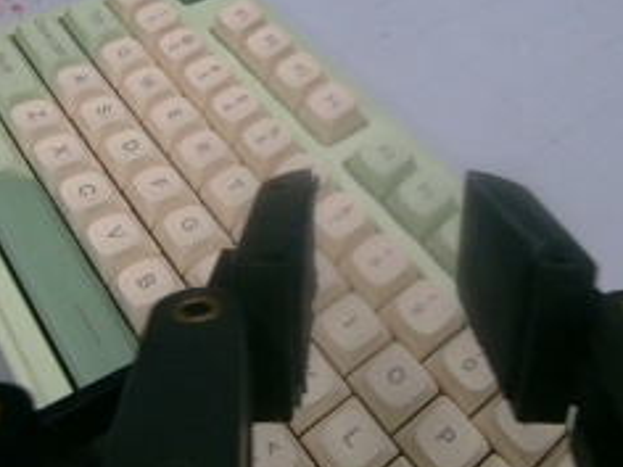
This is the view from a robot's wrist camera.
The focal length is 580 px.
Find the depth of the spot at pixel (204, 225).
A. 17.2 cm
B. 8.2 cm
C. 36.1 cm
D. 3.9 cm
A

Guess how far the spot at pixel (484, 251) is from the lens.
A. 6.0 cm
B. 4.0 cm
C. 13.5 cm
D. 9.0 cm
D

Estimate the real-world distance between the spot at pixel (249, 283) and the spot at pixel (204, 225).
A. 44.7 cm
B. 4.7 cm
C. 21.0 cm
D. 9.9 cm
D

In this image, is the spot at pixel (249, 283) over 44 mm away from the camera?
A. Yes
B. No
A

